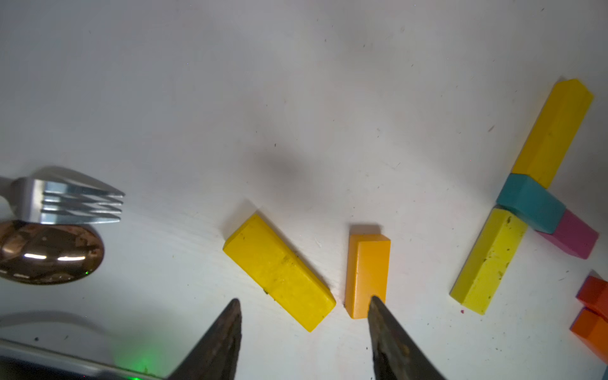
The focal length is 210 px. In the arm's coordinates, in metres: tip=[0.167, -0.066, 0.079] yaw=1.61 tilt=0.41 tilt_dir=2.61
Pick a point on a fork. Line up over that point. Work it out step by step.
Fork: at (75, 202)
Going straight down, the gripper lands at: (284, 252)
Error right in the picture ≈ -0.128 m
Error up in the picture ≈ 0.037 m
Picture right, in the arm's axes = (cos(yaw), sin(yaw)) = (cos(1.61), sin(1.61)) = (-0.039, 0.999)
Picture up, in the arm's axes = (-sin(yaw), cos(yaw)) = (-0.999, -0.039)
Move = error right · picture right + error up · picture up = -0.128 · (-0.039, 0.999) + 0.037 · (-0.999, -0.039) = (-0.032, -0.129) m
Goal = tip + move = (0.167, -0.066) + (-0.032, -0.129) = (0.135, -0.195) m
Distance to move = √((-0.032)² + (-0.129)²) = 0.133 m
Lined up before moving (within 0.02 m)? 0.133 ≥ 0.02, so no
